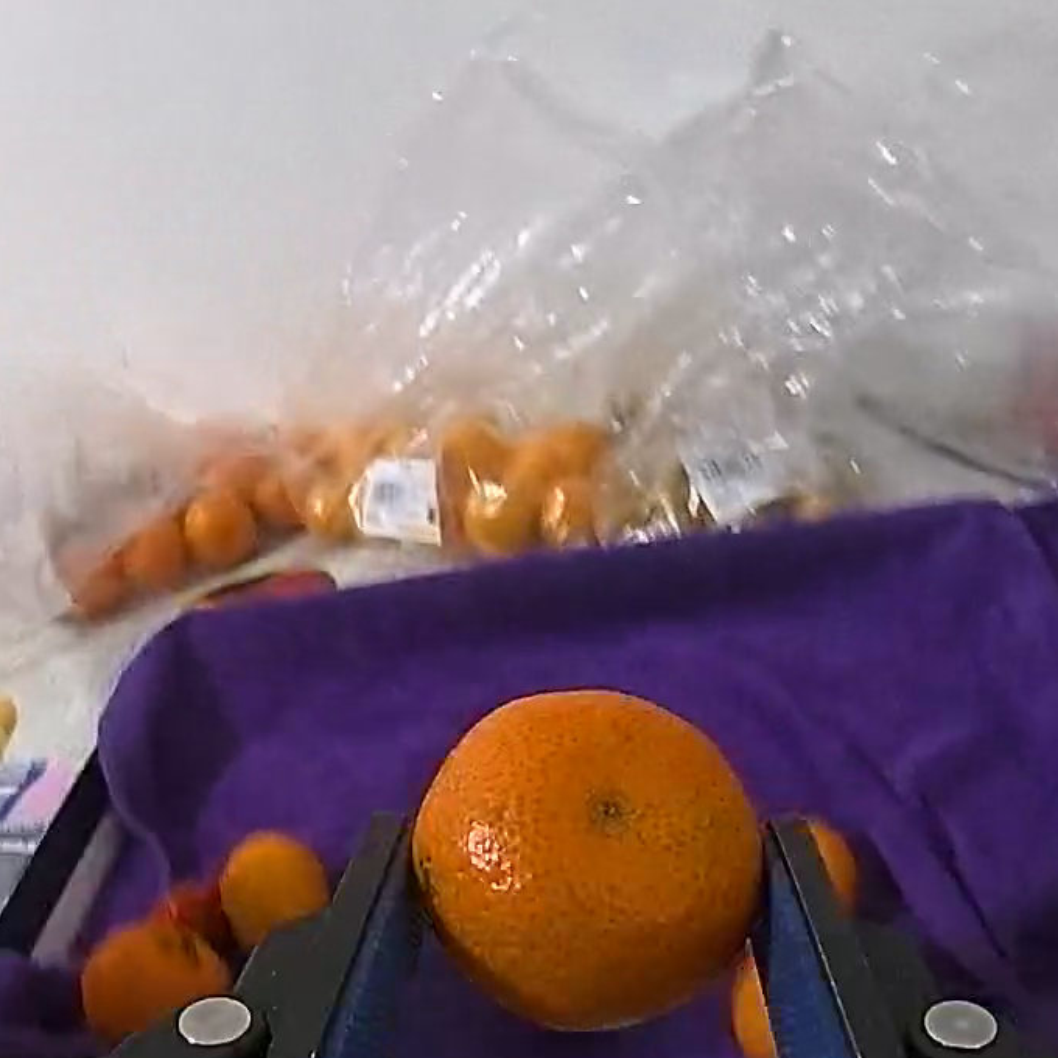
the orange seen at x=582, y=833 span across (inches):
1.5
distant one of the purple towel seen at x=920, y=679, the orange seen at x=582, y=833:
purple towel
